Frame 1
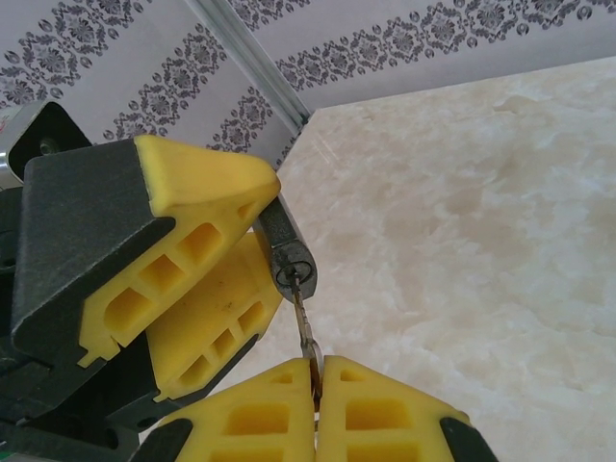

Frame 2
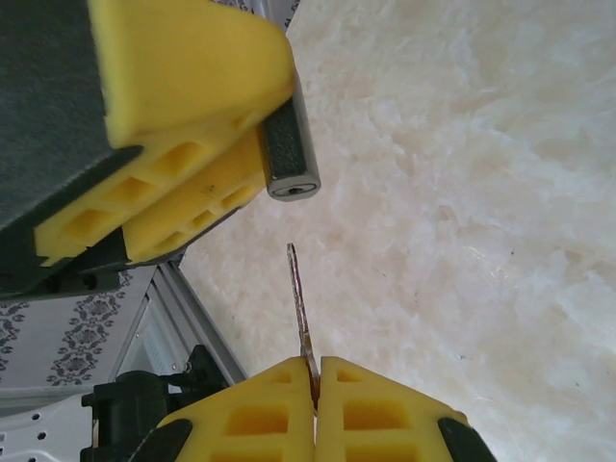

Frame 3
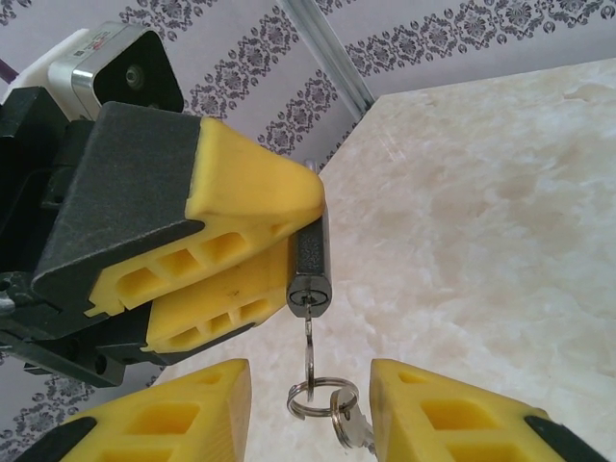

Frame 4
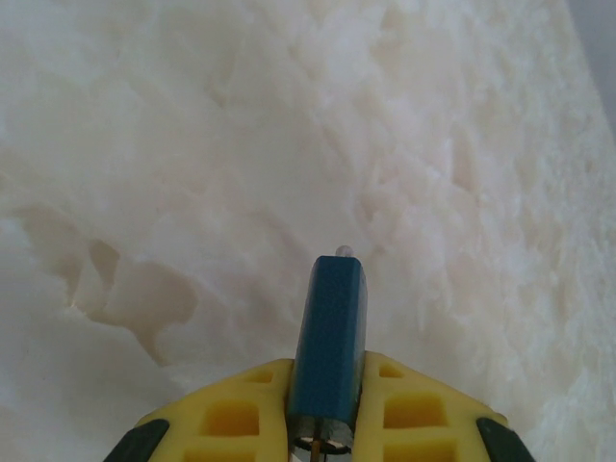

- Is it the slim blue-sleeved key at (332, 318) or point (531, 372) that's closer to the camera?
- The slim blue-sleeved key at (332, 318) is closer.
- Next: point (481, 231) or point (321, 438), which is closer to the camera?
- Point (321, 438), I think.
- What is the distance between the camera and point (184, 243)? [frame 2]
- It's about 12.4 centimeters away.
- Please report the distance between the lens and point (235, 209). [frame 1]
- 9.9 centimeters, roughly.
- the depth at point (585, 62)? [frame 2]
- Around 25.9 centimeters.
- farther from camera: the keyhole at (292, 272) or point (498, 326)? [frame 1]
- My answer is point (498, 326).
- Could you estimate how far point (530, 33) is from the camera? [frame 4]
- Maybe 29.8 centimeters.
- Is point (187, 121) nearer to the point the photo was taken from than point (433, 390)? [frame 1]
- Nope.
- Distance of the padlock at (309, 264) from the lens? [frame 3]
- 10.1 centimeters.
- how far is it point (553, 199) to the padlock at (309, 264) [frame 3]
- Just about 35.2 centimeters.
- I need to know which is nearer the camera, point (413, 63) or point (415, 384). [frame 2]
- Point (415, 384), it seems.
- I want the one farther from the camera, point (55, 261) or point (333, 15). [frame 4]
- Point (333, 15), by depth.
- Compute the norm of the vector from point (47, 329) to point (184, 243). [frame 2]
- roughly 63.5 centimeters
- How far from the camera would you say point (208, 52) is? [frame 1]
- About 64.1 centimeters.
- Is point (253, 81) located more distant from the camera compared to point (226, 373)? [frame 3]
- Yep.
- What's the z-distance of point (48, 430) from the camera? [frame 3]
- 56.9 centimeters from the camera.
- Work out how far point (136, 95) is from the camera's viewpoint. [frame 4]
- Maybe 12.5 centimeters.
